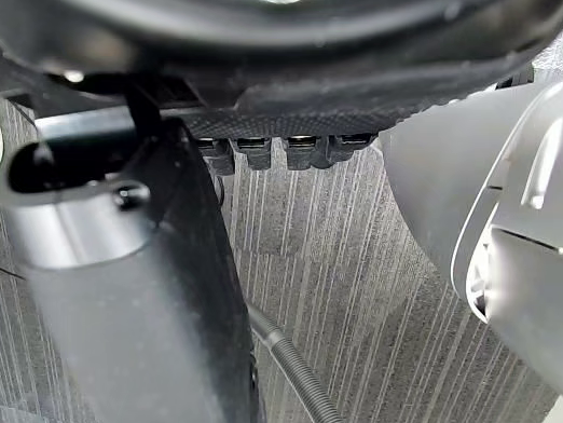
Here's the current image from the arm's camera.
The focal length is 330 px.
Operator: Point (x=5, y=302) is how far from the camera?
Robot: 81.3 centimetres
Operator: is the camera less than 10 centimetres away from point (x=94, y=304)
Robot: yes
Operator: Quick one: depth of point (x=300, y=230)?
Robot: 67.9 centimetres
